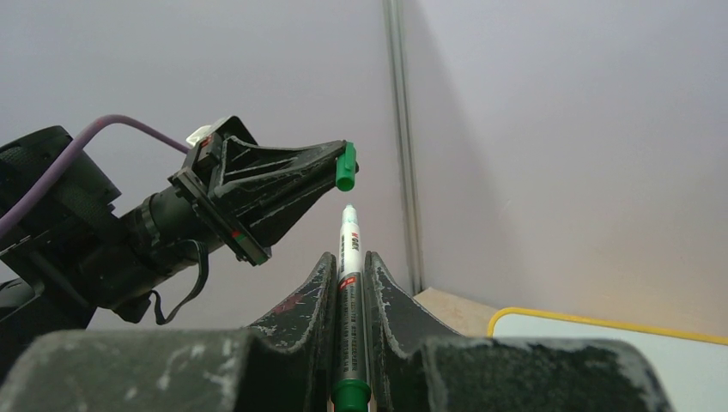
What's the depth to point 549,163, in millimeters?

704 mm

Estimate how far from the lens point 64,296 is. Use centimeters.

24.2 cm

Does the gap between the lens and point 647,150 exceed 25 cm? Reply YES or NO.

YES

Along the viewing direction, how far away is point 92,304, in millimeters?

256 mm

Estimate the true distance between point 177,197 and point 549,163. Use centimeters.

66.4 cm

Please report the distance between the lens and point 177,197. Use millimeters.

249 mm

